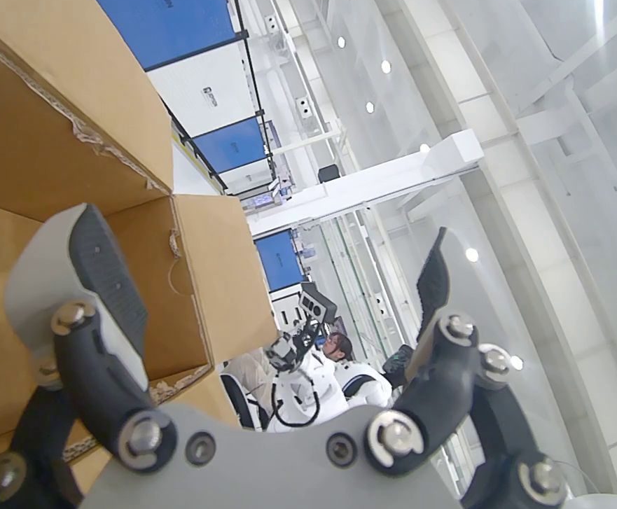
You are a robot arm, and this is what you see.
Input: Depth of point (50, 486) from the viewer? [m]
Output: 0.068 m
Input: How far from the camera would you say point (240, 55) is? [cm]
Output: 281.3 cm
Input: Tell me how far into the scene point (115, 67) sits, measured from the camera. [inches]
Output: 11.6 in
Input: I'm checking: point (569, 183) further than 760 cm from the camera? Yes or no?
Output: No
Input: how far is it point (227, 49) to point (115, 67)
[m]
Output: 2.935 m
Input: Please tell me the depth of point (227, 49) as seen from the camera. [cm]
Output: 268.8 cm
